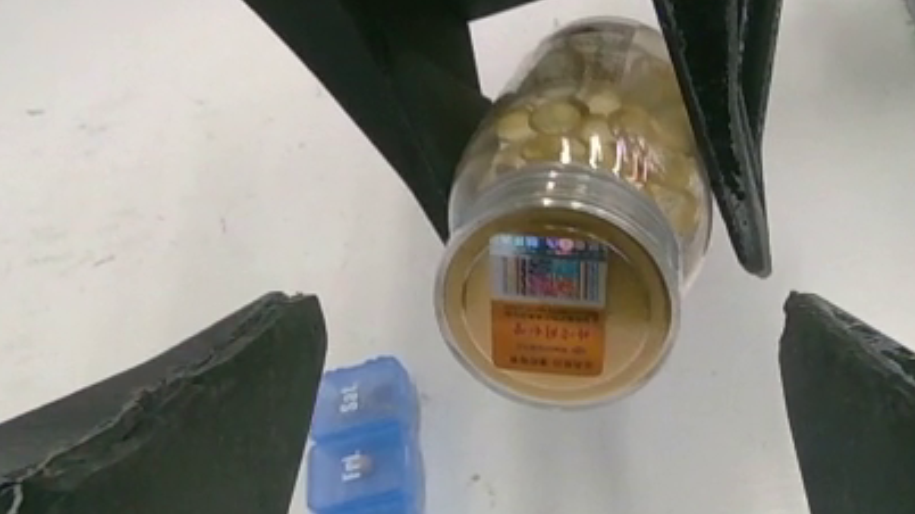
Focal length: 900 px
Would the bottle at (x=581, y=199) go between two walls 3 cm apart? Return a boolean.
False

Give the depth of the bottle at (x=581, y=199) relative to the camera.
13.7 cm.

